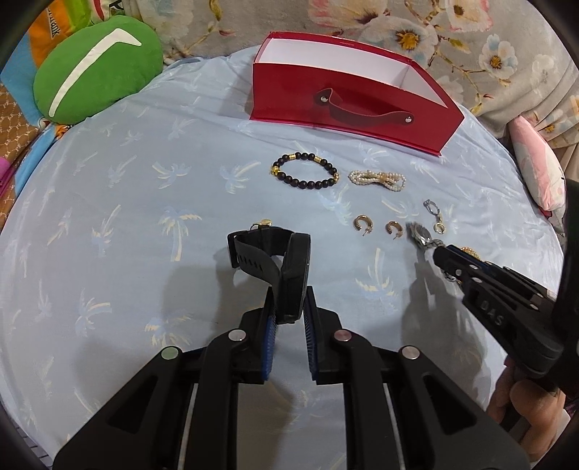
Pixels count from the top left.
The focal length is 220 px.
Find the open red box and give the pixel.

x=347, y=101

